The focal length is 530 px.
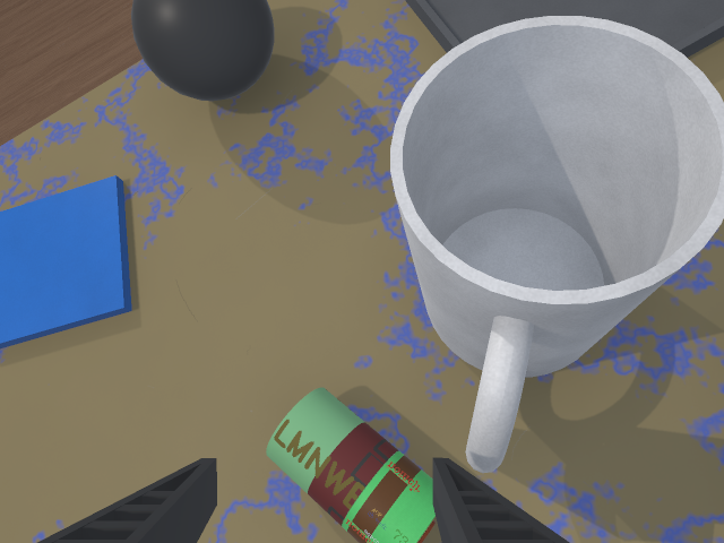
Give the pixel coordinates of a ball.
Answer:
[205,44]

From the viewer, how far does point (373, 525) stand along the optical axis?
0.174m

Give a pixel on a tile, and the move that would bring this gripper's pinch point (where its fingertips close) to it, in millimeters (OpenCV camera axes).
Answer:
(63, 261), offset (-139, -55, 137)

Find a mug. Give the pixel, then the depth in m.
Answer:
(551, 195), 0.211 m

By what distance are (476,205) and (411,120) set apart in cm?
9.6

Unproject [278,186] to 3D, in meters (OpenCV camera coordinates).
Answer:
(-0.041, -0.042, 0.261)

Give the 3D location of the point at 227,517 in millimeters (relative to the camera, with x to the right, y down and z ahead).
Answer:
(-54, 100, 214)

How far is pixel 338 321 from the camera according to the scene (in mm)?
233

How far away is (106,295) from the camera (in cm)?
25.2

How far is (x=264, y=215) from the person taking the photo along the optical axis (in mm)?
257

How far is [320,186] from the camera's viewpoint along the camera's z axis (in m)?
0.257

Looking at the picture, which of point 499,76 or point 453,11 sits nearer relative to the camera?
point 499,76

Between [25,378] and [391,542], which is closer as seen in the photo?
[391,542]

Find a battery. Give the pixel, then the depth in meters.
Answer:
(353, 472), 0.180 meters

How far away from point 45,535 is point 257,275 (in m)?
0.142

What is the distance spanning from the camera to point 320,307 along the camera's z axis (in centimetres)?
23.6

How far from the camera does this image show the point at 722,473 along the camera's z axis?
0.188 m

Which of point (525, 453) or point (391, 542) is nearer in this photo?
point (391, 542)

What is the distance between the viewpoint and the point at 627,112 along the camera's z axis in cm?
14.7

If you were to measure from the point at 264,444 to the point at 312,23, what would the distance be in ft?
0.726

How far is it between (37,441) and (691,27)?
1.165 feet
